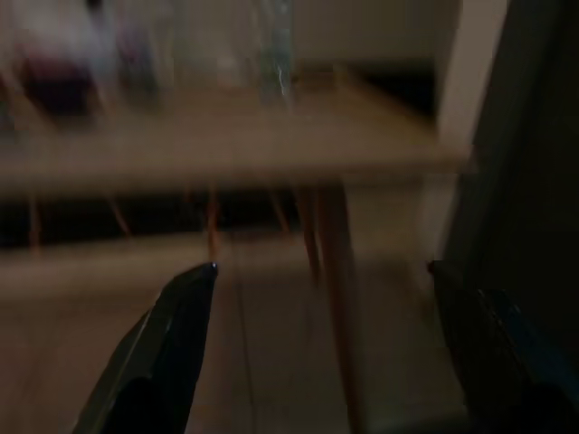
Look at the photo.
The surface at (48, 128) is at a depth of 46.8 centimetres.
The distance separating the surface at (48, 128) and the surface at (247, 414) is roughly 73.9 centimetres.
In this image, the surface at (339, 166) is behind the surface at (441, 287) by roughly 25.7 centimetres.
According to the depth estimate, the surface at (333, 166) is 35.5 centimetres from the camera.
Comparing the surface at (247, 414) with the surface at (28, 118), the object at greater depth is the surface at (247, 414).
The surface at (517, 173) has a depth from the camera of 87.6 centimetres.
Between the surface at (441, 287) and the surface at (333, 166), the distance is 26.4 centimetres.
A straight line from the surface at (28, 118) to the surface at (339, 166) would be 41.0 centimetres long.
